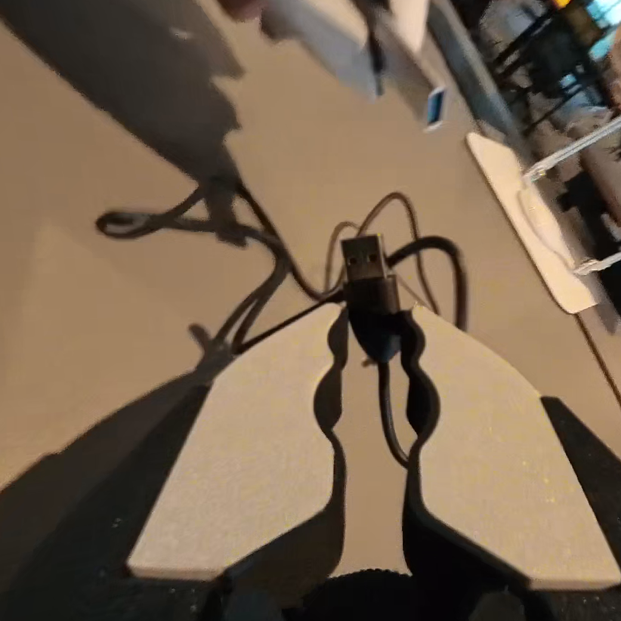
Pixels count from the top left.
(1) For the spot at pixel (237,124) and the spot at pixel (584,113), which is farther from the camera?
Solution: The spot at pixel (584,113) lies farther out.
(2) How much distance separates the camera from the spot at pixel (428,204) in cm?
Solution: Somewhere near 37.4 cm.
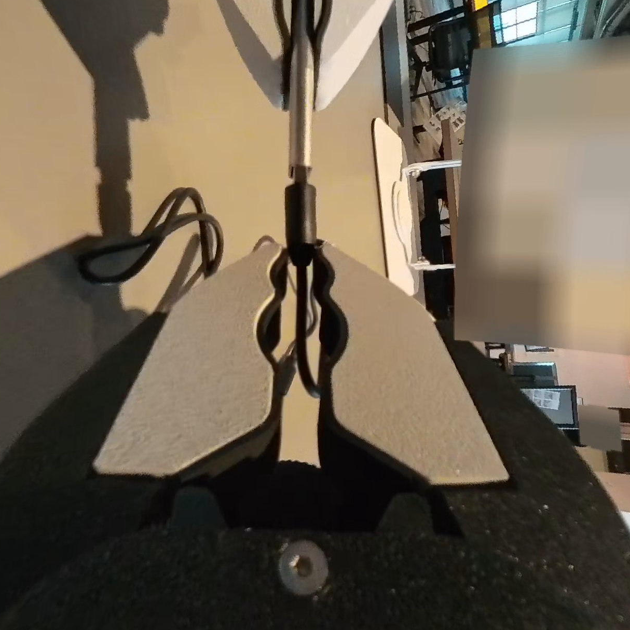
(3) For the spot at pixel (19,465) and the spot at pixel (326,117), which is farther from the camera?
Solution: The spot at pixel (326,117) lies farther out.
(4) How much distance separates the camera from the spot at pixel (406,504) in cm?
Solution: Somewhere near 6.4 cm.
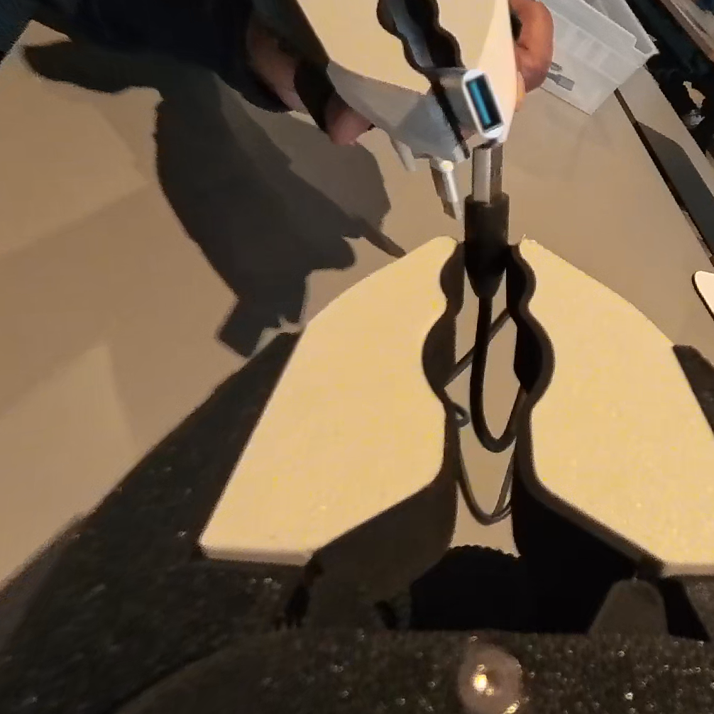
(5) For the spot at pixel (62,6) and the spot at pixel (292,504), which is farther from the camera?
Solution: The spot at pixel (62,6) lies farther out.
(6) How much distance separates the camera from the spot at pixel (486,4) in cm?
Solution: Somewhere near 16.5 cm.
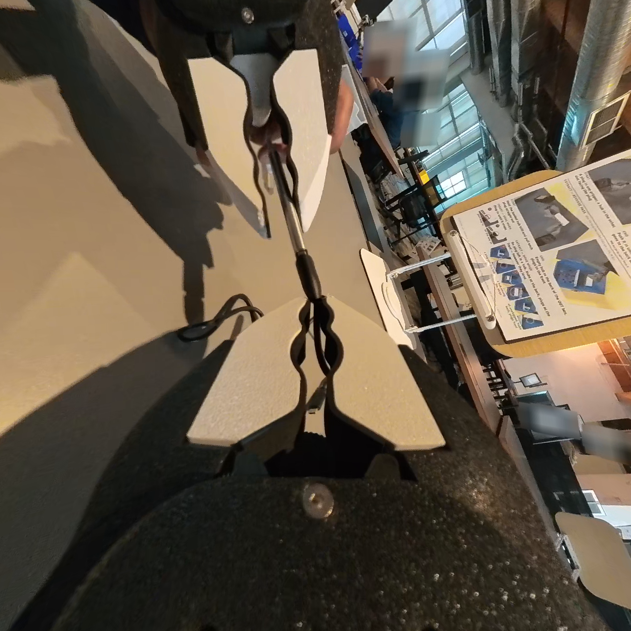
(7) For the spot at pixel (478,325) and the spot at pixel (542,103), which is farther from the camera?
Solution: The spot at pixel (542,103) lies farther out.
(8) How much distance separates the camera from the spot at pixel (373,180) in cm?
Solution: Somewhere near 335.6 cm.
